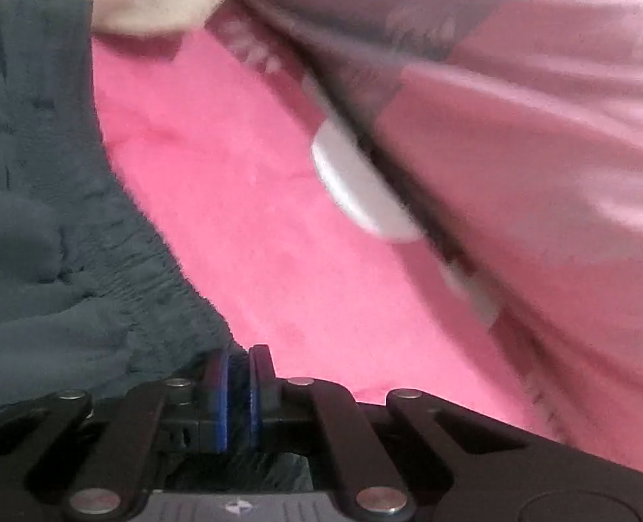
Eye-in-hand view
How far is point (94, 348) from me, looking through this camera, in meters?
Approximately 0.109 meters.
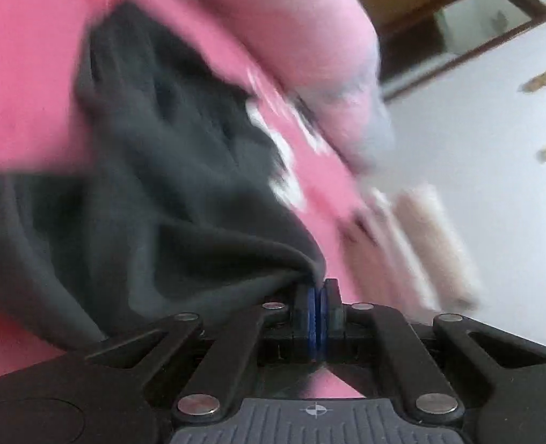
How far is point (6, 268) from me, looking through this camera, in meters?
Approximately 0.159 meters.
